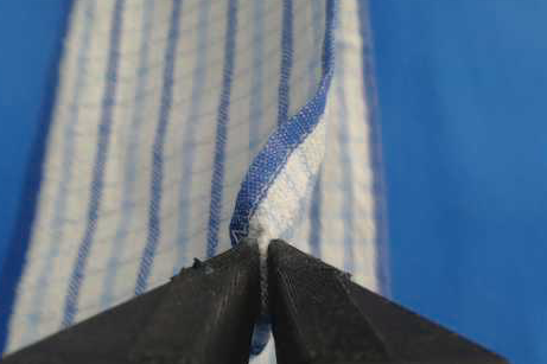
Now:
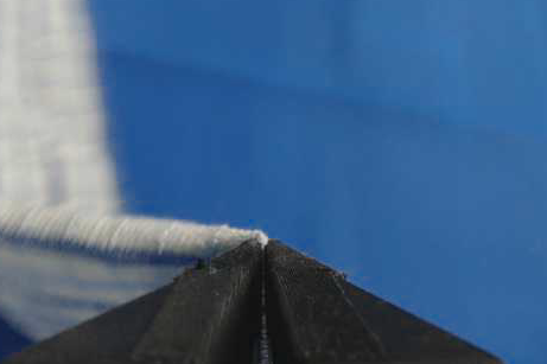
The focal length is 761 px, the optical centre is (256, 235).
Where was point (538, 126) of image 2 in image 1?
out of view
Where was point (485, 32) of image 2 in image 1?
out of view
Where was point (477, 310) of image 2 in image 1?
out of view
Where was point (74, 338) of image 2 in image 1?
on the gripper
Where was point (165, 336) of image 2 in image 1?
on the gripper
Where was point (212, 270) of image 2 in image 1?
on the gripper
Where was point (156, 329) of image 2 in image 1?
on the gripper
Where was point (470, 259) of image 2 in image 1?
out of view
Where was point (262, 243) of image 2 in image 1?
on the gripper
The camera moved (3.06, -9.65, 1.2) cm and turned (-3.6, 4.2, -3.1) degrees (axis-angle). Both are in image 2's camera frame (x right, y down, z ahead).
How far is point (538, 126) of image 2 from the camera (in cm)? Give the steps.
Same point in image 1: out of view, so can't triangulate
Depth by eye ≈ 40.8 cm
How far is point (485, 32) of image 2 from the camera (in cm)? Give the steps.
Same point in image 1: out of view, so can't triangulate
Depth by eye ≈ 42.5 cm
